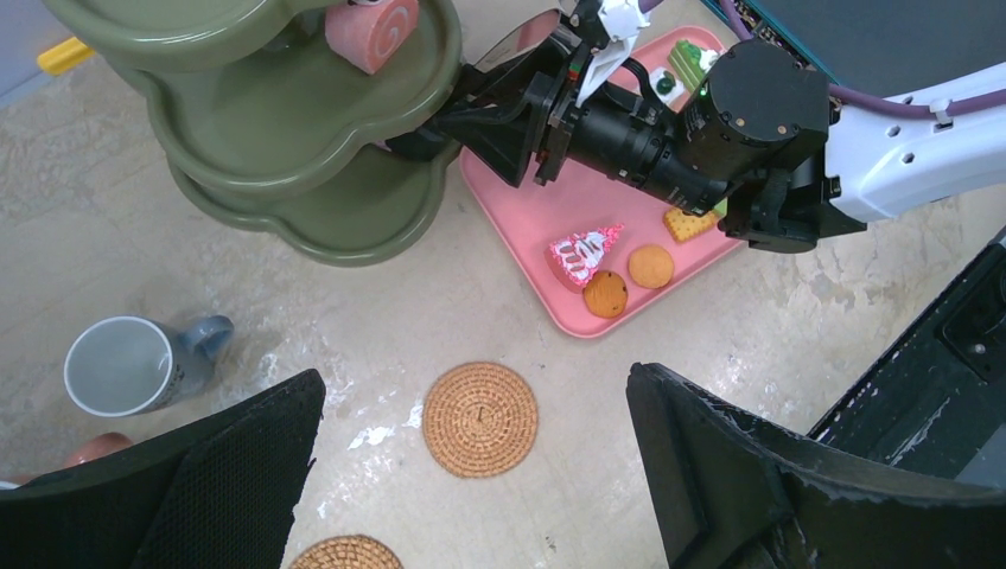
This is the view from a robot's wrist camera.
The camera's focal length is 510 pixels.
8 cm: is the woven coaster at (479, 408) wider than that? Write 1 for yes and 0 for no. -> 1
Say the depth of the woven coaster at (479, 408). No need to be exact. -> 44 cm.
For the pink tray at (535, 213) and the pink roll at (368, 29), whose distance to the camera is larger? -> The pink tray.
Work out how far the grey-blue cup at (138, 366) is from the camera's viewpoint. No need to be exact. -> 39 cm.
